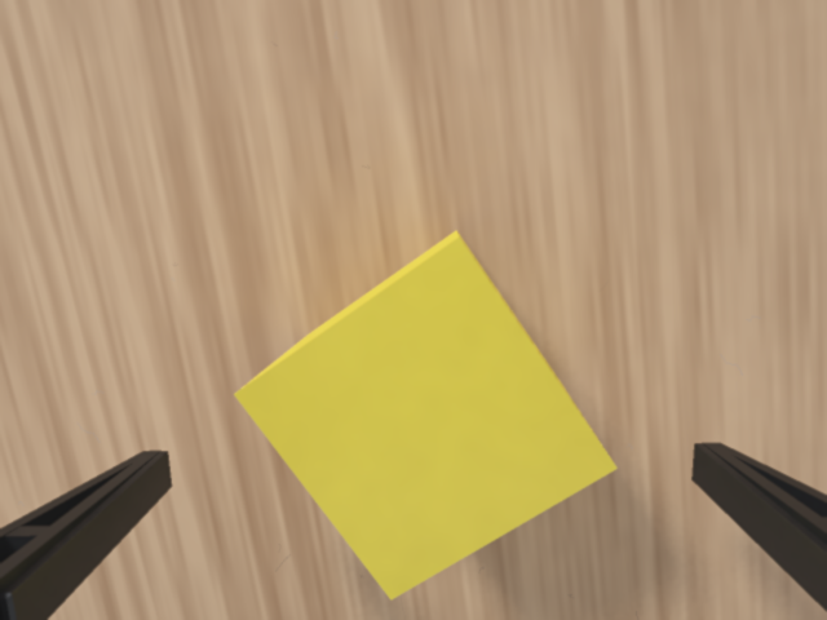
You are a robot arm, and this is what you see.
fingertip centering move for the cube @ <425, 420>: Left by 0.1 centimetres / up by 1.3 centimetres.
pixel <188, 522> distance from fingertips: 8.7 centimetres.
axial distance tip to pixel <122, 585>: 4.1 centimetres.
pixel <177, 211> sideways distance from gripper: Left by 6.3 centimetres.
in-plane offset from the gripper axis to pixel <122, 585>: Left by 8.9 centimetres / down by 5.9 centimetres.
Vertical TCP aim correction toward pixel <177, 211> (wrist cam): Up.
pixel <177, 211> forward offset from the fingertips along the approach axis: 4.0 centimetres.
